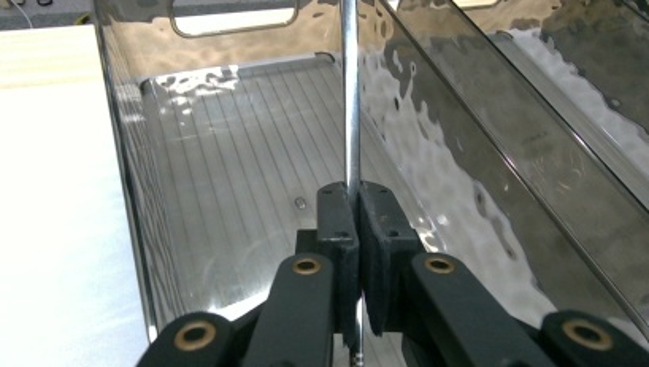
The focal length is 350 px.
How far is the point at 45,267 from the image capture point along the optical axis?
6.55 inches

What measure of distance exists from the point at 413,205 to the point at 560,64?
0.219m

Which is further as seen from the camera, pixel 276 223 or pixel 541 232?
pixel 276 223

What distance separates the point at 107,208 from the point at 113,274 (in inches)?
1.51

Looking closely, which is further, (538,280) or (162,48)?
(162,48)

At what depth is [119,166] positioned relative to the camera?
11.7 cm

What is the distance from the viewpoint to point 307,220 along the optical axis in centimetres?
20.4

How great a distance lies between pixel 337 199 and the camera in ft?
0.322

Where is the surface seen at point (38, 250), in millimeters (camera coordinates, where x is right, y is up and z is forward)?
(-143, -33, 170)

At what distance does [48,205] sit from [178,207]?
6.6 centimetres

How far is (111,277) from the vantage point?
169 millimetres

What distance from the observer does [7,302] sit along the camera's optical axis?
0.513ft

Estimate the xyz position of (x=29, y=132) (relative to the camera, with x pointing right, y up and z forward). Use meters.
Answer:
(-0.177, 0.030, 0.205)

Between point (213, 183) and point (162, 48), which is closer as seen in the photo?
point (213, 183)

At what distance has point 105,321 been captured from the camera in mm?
158

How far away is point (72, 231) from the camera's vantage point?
178mm

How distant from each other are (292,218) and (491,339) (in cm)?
15.8

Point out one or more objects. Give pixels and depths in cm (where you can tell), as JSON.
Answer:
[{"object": "bin floor", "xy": [224, 154], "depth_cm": 21.9}, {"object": "chopstick", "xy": [351, 91]}]
